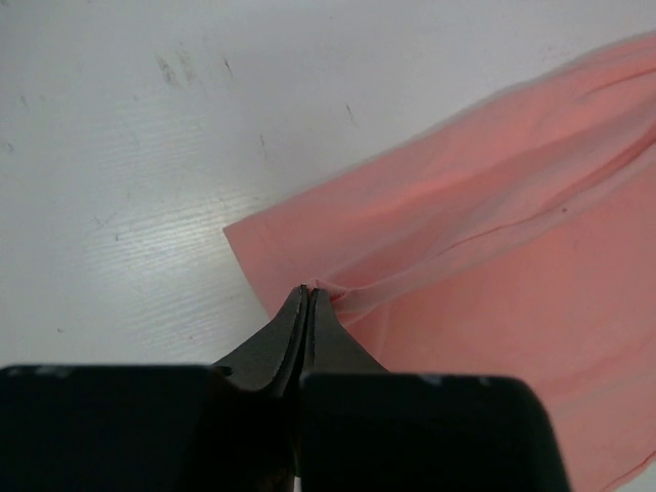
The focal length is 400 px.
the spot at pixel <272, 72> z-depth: 26.9 cm
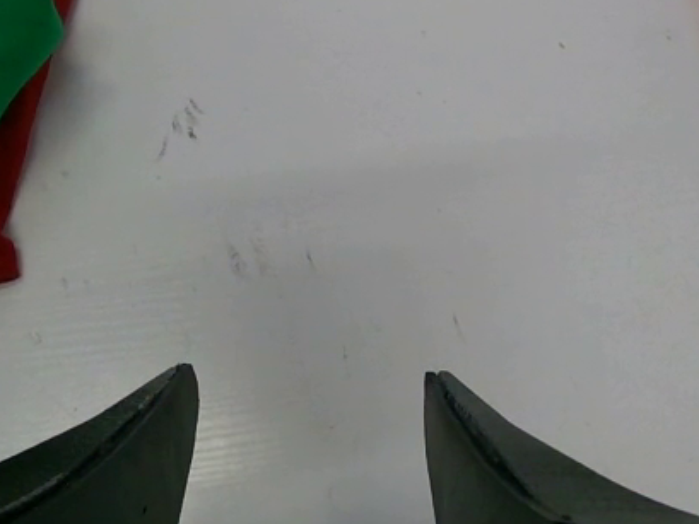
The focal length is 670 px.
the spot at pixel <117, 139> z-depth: 36.3 cm
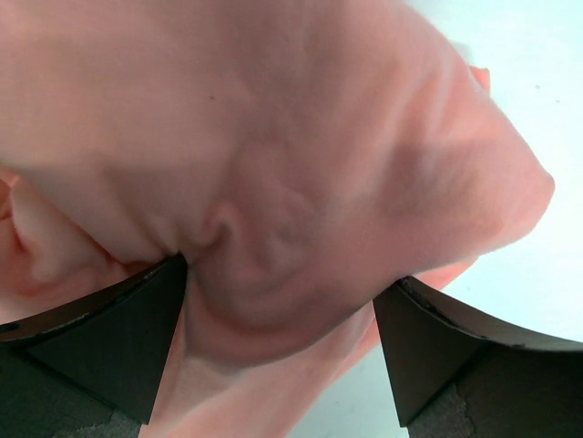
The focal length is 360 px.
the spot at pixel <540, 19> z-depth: 14.8 cm
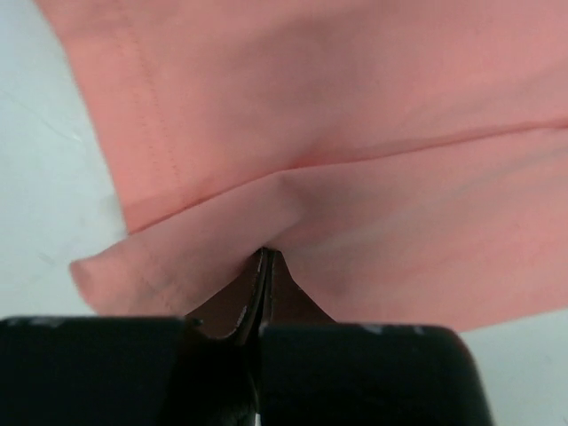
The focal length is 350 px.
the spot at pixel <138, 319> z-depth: 3.3 cm
